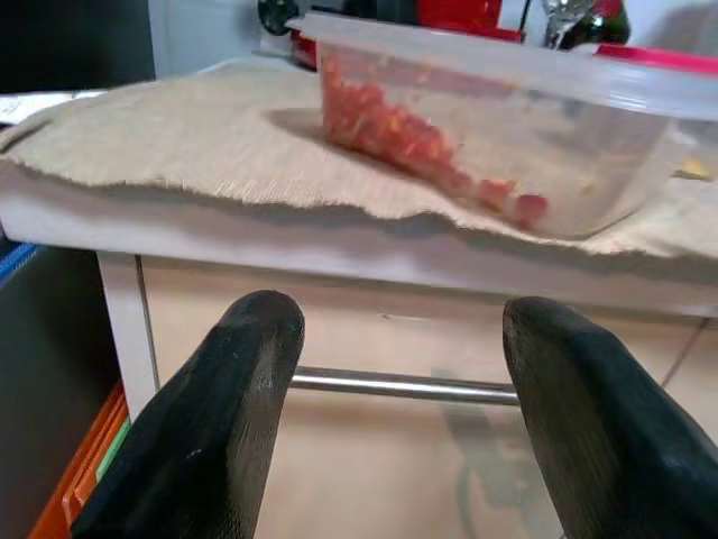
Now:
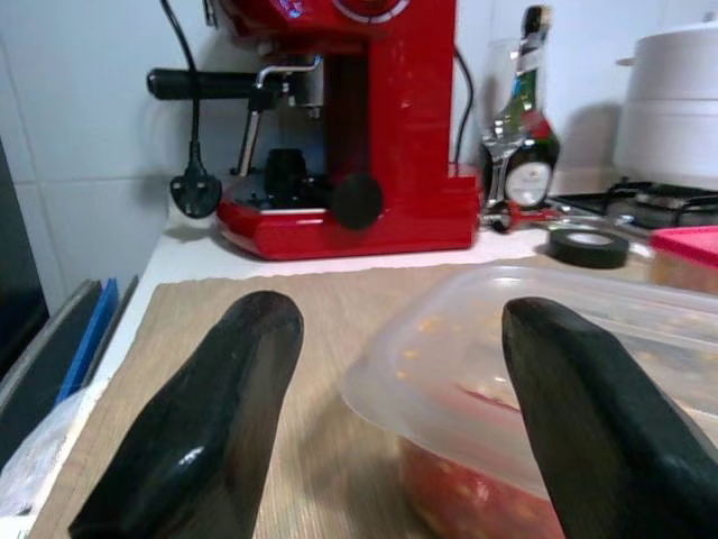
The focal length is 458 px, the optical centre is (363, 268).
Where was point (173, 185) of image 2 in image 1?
[260, 2]
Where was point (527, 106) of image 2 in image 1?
out of view
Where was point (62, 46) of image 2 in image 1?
out of view
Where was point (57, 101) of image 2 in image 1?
out of view
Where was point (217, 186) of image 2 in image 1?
[293, 8]
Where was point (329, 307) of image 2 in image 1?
hidden
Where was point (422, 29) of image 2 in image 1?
out of view
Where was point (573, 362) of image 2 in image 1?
on the gripper
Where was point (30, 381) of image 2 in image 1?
hidden
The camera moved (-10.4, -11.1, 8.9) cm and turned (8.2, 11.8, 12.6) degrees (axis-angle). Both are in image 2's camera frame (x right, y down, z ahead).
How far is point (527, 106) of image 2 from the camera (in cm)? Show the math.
In image 1: out of view, so can't triangulate
Depth by eye ~ 55.4 cm
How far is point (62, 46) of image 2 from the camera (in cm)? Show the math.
In image 1: out of view, so can't triangulate
Depth by eye ~ 49.6 cm
